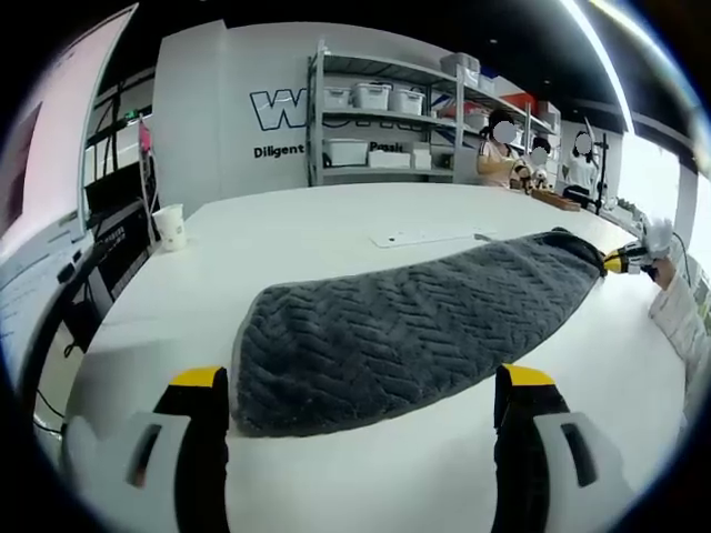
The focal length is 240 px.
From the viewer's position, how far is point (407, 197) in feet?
2.372

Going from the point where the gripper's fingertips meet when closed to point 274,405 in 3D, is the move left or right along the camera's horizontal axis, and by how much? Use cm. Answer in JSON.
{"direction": "left", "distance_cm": 5.3}

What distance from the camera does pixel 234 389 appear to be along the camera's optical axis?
134mm

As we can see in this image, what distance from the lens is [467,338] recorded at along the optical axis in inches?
7.21

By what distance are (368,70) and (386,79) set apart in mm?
382

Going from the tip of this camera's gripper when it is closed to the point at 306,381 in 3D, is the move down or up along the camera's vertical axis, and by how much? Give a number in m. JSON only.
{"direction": "down", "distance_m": 0.028}

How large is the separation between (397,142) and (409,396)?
2.927 metres

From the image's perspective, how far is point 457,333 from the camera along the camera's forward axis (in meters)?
0.188

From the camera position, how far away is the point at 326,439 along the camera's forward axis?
0.120 meters

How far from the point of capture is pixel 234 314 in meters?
0.224

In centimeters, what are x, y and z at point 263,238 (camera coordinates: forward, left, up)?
(41.1, 17.9, 5.4)

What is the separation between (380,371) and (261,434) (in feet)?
0.317

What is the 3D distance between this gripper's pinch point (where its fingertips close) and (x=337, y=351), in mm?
51

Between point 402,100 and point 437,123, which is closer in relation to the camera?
point 402,100

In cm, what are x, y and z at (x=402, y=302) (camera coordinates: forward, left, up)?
(22.9, -4.2, -3.5)

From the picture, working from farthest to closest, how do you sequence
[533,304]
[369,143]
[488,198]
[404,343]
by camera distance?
[369,143] → [488,198] → [533,304] → [404,343]

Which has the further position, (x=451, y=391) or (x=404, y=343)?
(x=404, y=343)

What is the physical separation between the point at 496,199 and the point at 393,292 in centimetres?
86.2

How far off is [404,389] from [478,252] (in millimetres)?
247

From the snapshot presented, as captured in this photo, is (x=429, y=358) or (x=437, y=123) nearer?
(x=429, y=358)

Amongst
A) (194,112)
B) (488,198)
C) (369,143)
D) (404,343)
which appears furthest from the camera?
(369,143)

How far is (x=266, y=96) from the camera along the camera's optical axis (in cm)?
180.5

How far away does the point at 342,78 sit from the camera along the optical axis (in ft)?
6.358

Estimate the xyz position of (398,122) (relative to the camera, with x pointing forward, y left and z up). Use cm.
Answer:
(243.4, -46.3, 174.4)

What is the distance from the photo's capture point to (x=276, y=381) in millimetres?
142

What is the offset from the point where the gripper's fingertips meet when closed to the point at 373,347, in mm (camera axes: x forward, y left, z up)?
(52, -13, -12)

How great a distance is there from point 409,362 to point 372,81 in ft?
9.501
